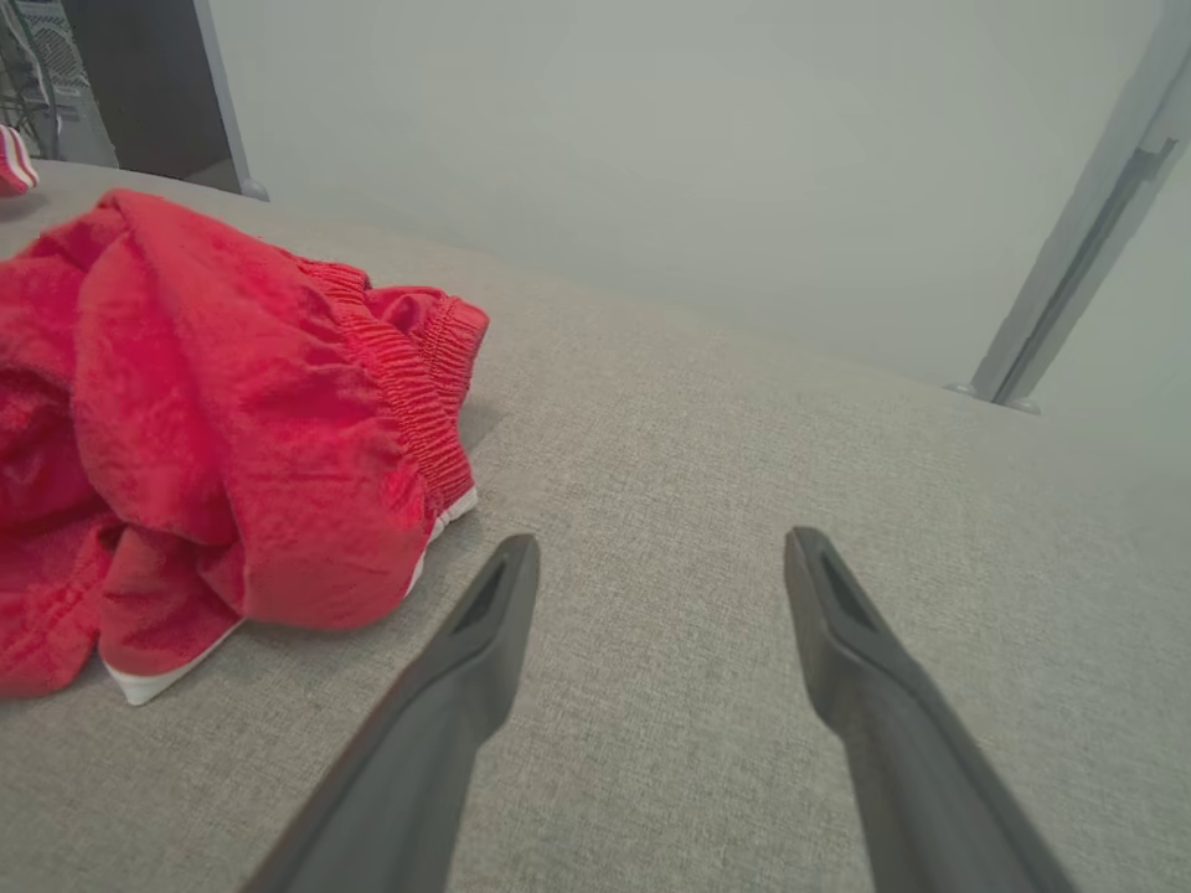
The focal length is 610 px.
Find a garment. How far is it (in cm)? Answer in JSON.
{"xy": [145, 434], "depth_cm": 14.1}
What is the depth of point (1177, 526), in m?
0.322
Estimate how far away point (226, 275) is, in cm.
16.2
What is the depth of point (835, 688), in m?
0.083
